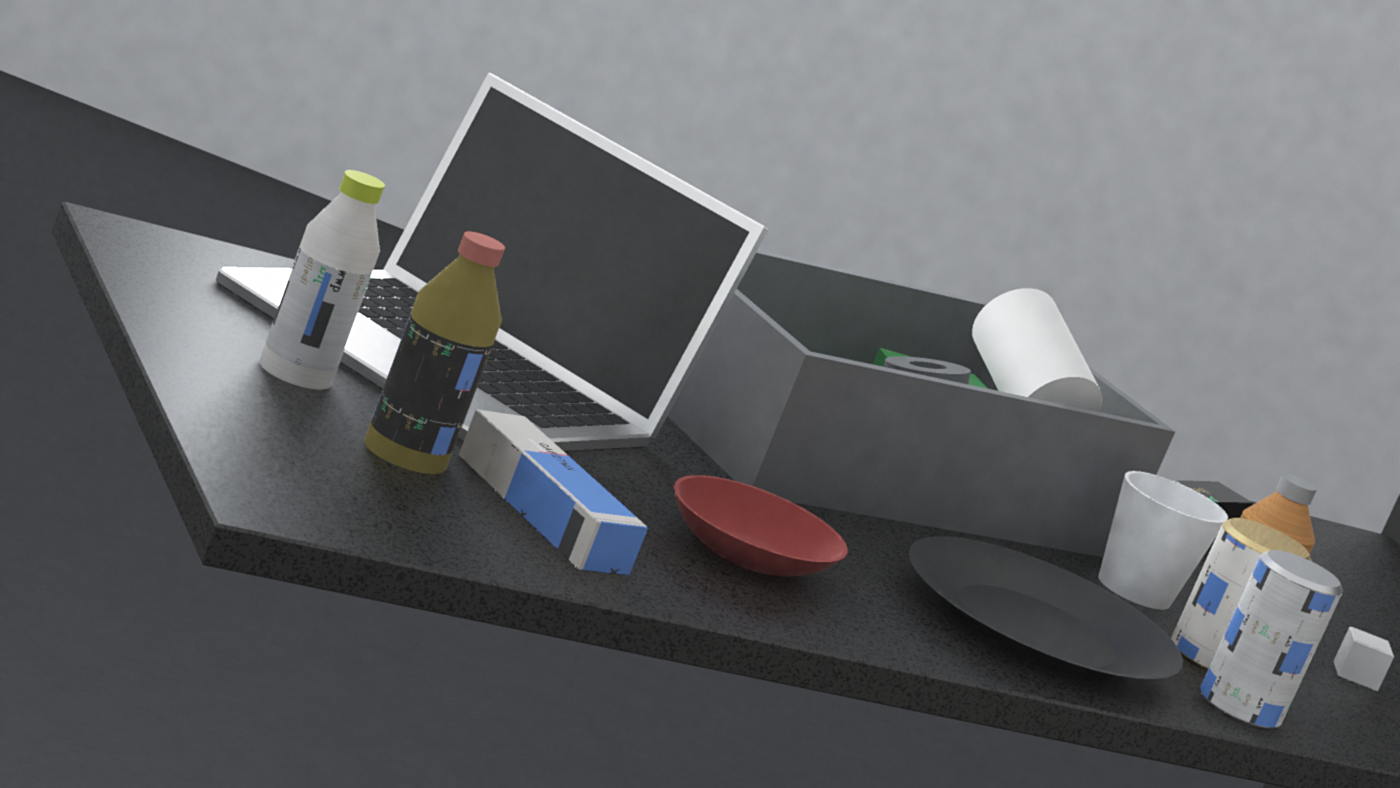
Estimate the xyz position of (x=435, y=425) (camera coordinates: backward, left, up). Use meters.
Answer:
(-2.246, 0.184, -0.022)

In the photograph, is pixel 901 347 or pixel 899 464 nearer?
pixel 899 464

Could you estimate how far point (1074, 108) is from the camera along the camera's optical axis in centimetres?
541.6

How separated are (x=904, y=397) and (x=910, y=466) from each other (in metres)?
0.06

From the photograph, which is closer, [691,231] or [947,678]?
[947,678]

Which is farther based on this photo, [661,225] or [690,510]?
[661,225]

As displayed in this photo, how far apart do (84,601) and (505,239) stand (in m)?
1.21

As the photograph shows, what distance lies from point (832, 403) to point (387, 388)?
1.303ft

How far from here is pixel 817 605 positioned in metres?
2.31

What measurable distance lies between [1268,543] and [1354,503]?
3.14 meters

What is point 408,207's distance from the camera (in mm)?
5567

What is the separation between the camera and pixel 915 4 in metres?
5.40

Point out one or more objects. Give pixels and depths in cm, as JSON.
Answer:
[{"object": "bowl", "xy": [757, 527], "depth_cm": 239.3}, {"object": "plate", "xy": [1044, 609], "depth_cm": 248.1}]

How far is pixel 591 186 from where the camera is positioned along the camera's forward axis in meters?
2.57

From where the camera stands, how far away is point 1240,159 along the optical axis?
213.08 inches

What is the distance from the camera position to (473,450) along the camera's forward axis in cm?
230.6

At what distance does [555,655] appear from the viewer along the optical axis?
399.4 cm

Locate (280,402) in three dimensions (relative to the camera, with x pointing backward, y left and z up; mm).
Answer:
(-2286, 297, -6)
